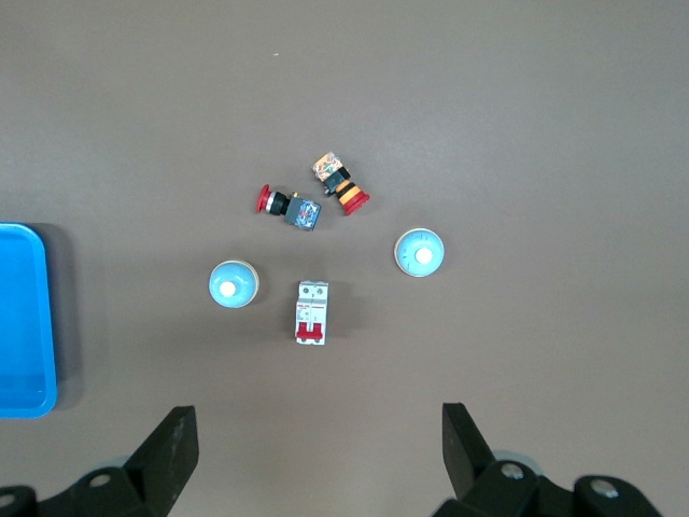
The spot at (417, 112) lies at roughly 53.0 cm from the camera.
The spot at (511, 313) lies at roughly 57.0 cm from the camera.
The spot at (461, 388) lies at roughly 58.5 cm from the camera.
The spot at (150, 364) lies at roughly 57.8 cm from the camera.
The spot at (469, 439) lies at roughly 12.2 cm from the camera.
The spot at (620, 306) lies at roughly 56.9 cm from the camera.
